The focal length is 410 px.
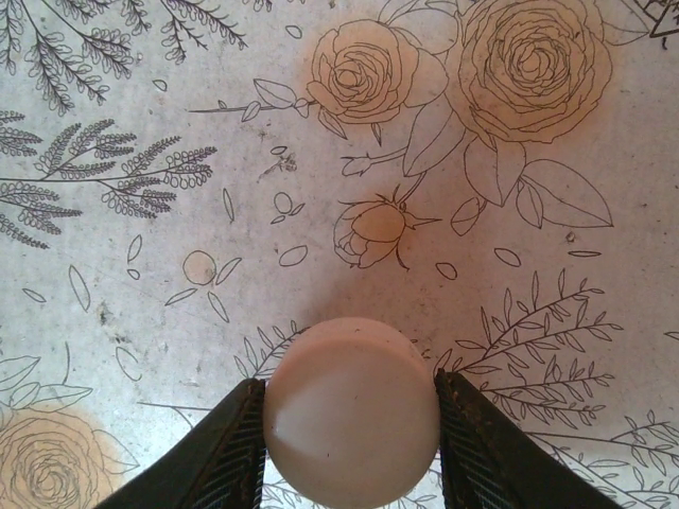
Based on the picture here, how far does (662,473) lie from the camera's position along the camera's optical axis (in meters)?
0.105

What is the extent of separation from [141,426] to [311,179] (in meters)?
0.083

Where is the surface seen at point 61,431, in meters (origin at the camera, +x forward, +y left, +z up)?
(0.116, 0.079, -0.049)

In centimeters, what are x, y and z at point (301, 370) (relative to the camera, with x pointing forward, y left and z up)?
(8.6, 0.8, -2.3)

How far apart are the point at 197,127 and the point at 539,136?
3.42 inches

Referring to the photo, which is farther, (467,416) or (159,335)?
(159,335)

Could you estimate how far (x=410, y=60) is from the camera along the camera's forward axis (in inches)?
4.04

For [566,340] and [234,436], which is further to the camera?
[566,340]

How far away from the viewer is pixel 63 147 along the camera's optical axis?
110 mm

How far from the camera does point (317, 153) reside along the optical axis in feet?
0.347

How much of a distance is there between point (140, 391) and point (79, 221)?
0.163 feet

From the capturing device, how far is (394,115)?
0.104 meters

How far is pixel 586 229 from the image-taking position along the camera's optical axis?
0.336 feet

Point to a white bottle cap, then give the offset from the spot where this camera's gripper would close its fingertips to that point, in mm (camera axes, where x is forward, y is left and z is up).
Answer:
[352,411], offset (-12, 0, 1)

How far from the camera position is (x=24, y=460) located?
11.7 centimetres

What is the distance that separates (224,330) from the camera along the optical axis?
110mm
